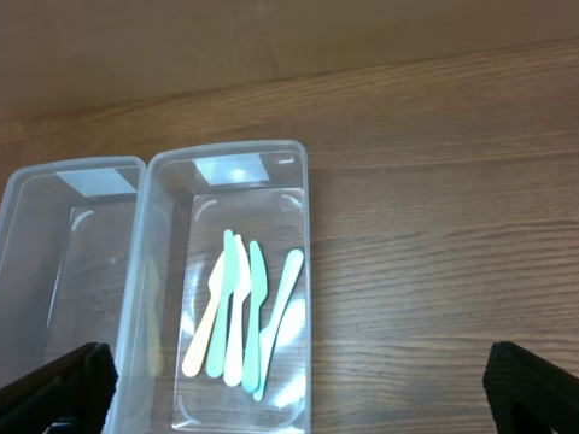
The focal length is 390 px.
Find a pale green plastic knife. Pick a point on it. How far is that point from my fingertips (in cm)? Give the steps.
Where the fingertips would meet: pixel (293, 359), depth ≈ 9.5 cm
Pale green plastic knife: pixel (216, 355), depth ≈ 45.5 cm
Ahead = object depth − fingertip depth = 45.5 − 9.5 = 36.0 cm
Right of the fingertips ≈ -9.1 cm
Down from the fingertips ≈ 12.8 cm
Straight-line distance = √(ahead² + right² + down²) = √(36.0² + (-9.1)² + 12.8²) = 39.3 cm
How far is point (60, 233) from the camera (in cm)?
55.1
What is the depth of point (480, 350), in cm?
41.1
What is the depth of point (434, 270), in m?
0.448
